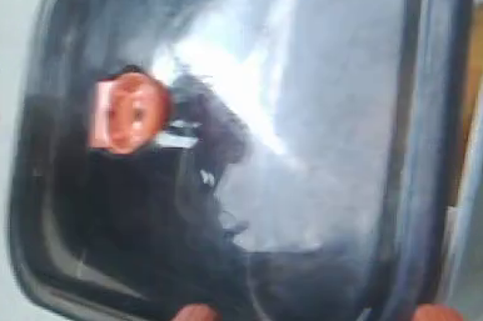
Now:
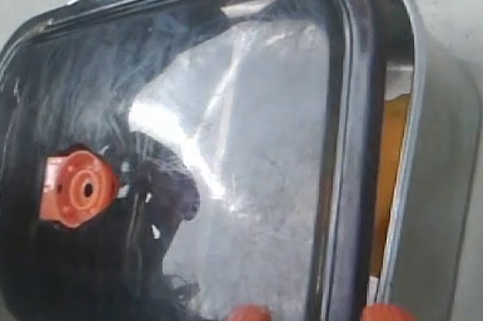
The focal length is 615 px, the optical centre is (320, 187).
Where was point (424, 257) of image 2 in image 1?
out of view
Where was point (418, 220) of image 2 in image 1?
out of view
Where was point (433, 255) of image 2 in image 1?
out of view
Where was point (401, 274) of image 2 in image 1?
out of view
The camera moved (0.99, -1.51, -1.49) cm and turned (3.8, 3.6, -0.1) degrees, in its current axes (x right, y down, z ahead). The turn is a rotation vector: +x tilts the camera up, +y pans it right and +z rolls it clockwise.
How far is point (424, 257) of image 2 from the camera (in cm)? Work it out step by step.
In image 1: out of view, so can't triangulate
Depth by eye ≈ 19.1 cm
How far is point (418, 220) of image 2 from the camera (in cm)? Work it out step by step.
In image 1: out of view, so can't triangulate
Depth by eye ≈ 18.3 cm
